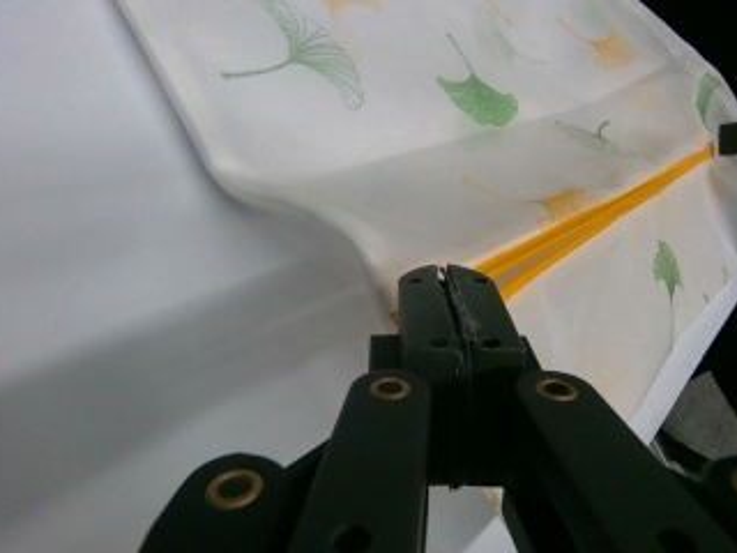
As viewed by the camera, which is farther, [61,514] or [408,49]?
[408,49]

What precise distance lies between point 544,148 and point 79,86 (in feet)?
0.68

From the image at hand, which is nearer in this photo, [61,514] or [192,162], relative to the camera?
[61,514]

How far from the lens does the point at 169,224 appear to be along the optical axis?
5.81 inches

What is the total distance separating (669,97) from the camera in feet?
1.25

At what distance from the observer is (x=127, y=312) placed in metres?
0.13

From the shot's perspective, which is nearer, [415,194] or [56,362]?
[56,362]

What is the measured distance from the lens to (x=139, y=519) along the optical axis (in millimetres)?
119

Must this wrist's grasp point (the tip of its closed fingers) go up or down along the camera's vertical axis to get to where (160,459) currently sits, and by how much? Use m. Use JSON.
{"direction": "down", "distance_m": 0.037}

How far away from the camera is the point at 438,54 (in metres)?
0.25

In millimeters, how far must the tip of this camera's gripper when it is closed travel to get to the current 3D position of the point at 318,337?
53

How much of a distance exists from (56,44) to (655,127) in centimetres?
35.7

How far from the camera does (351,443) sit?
0.204 feet

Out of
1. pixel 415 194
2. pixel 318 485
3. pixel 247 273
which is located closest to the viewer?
pixel 318 485

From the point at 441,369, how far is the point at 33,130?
0.422 feet

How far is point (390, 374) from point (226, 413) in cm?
7.7

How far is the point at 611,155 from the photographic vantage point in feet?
0.93

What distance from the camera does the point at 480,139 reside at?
237mm

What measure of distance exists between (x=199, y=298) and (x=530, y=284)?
125 millimetres

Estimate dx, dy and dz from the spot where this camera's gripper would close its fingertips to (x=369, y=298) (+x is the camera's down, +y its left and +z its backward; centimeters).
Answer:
(0.0, 1.6, -5.6)

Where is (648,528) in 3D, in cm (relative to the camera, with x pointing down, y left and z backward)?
(2.5, -2.7, -4.7)

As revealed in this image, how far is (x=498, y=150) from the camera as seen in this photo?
23.6cm

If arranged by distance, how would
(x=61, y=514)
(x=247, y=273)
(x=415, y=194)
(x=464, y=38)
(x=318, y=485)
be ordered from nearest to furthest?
(x=318, y=485)
(x=61, y=514)
(x=247, y=273)
(x=415, y=194)
(x=464, y=38)

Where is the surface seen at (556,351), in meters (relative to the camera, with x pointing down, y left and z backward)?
(0.031, -0.077, -0.200)

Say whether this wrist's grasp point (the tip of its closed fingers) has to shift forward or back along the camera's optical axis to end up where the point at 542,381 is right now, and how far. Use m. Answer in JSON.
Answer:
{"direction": "back", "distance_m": 0.040}

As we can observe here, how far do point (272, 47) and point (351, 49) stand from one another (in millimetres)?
38

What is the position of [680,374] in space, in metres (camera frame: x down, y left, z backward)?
(0.052, -0.166, -0.255)
